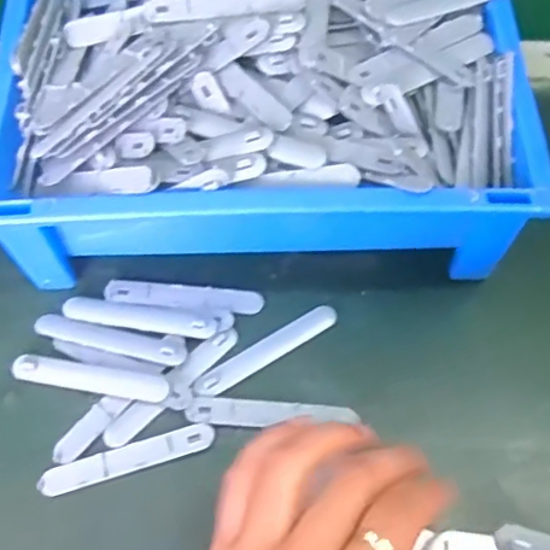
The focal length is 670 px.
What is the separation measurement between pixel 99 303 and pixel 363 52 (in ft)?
0.720

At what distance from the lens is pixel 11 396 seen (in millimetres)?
388

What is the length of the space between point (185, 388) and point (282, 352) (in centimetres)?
6.1

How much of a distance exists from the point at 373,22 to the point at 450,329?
188 millimetres

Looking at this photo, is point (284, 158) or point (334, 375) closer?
point (284, 158)

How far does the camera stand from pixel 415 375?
40.4 centimetres

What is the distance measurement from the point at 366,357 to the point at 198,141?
160 mm

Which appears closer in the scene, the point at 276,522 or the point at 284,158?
the point at 276,522

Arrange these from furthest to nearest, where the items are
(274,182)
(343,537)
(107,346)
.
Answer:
(107,346), (274,182), (343,537)

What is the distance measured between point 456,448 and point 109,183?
244mm

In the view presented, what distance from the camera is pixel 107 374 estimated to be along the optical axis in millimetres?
387

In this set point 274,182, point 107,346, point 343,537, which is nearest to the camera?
point 343,537

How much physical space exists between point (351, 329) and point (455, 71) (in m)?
0.161

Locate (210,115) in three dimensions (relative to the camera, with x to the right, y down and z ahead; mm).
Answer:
(-36, -89, 379)

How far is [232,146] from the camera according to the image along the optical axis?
0.359 metres

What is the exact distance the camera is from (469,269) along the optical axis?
409 mm

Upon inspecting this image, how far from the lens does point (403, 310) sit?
1.369 feet

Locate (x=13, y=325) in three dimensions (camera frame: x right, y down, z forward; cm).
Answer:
(-16.0, 3.1, 41.1)

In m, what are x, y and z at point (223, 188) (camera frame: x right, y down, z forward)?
(-0.027, -0.045, 0.355)

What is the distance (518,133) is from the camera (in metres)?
0.371

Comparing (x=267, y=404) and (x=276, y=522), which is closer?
(x=276, y=522)

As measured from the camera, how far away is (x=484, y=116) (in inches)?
15.17

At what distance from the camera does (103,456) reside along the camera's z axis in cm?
36.5
